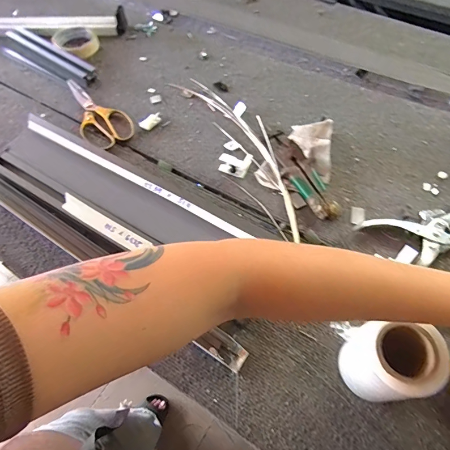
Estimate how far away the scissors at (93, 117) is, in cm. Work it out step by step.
Edge pixels: (67, 85), (134, 127)
Actual size parallel to the image plane ≈ 14.3 cm
Size in the image = √((134 - 67)² + (127 - 85)²) = 79 px
Focal length ≈ 350 px
Depth = focal length × actual size / size in the image = 350 × 14.3 / 79 = 63.4 cm
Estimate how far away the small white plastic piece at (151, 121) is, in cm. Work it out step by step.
Edge pixels: (140, 127), (159, 113)
Actual size parallel to the image plane ≈ 4.3 cm
Size in the image = √((159 - 140)² + (127 - 113)²) = 24 px
Depth = focal length × actual size / size in the image = 350 × 4.3 / 24 = 62.7 cm
